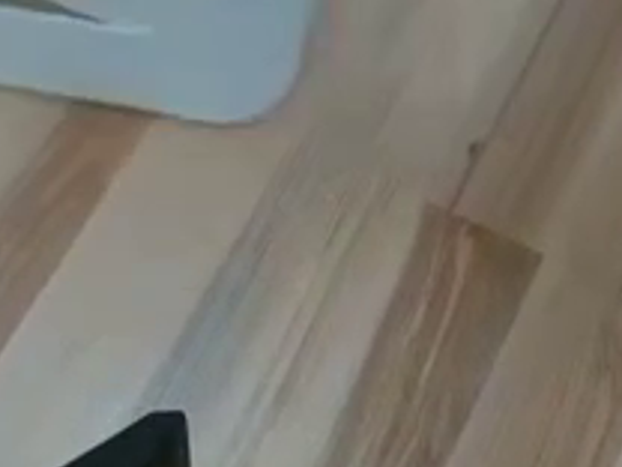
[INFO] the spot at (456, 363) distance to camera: 28.7 centimetres
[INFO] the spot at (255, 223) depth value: 30.6 centimetres
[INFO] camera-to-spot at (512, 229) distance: 30.5 centimetres
